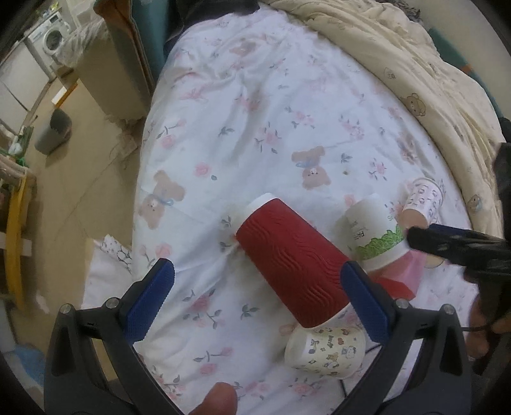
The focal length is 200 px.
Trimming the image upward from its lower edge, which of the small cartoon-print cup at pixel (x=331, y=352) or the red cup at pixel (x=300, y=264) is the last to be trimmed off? The red cup.
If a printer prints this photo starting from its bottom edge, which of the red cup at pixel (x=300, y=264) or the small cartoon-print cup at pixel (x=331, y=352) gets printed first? The small cartoon-print cup.
